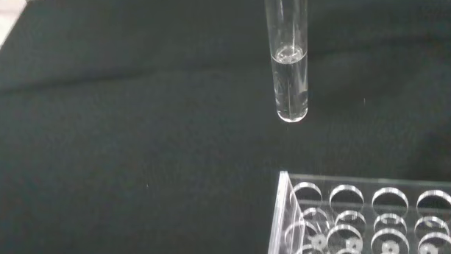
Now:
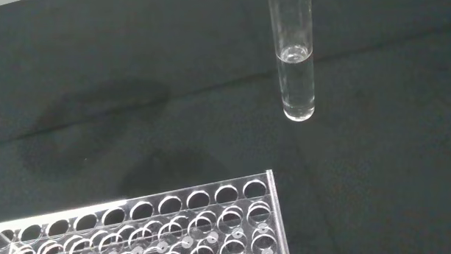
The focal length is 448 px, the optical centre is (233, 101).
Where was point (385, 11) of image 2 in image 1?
out of view
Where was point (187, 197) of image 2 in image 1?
out of view
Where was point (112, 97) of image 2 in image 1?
[395, 24]
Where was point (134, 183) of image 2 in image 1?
[446, 148]
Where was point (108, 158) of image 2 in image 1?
[400, 105]
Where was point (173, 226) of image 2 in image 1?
out of view
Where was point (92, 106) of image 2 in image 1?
[368, 32]
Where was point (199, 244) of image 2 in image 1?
out of view
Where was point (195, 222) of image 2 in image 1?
out of view
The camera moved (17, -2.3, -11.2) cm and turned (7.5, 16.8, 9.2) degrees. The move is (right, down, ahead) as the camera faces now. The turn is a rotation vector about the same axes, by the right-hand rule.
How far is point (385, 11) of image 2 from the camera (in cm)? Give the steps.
In image 1: out of view, so can't triangulate
Estimated depth ≈ 62.4 cm
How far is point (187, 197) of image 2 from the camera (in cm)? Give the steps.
In image 1: out of view, so can't triangulate
Estimated depth ≈ 45.6 cm
